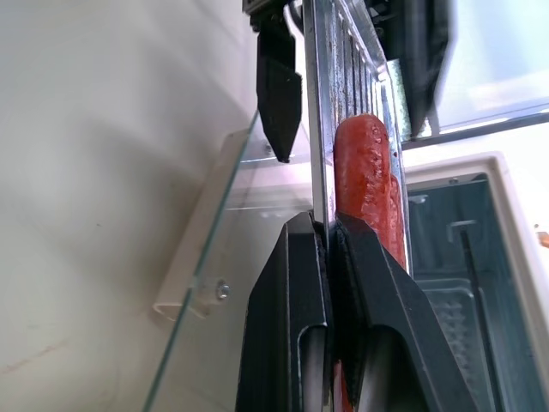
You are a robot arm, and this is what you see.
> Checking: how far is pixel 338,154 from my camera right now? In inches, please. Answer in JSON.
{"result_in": 4.1}
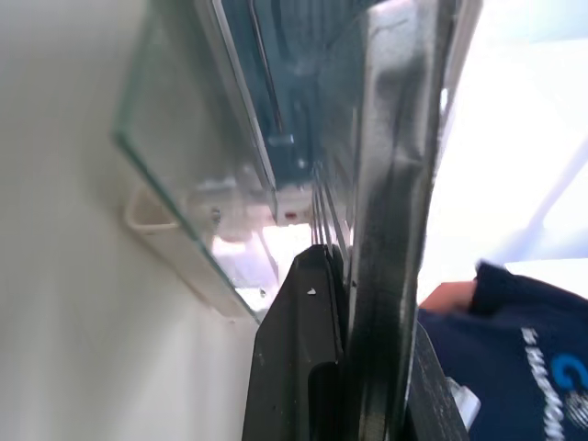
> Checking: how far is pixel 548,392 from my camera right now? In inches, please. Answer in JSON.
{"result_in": 23.1}
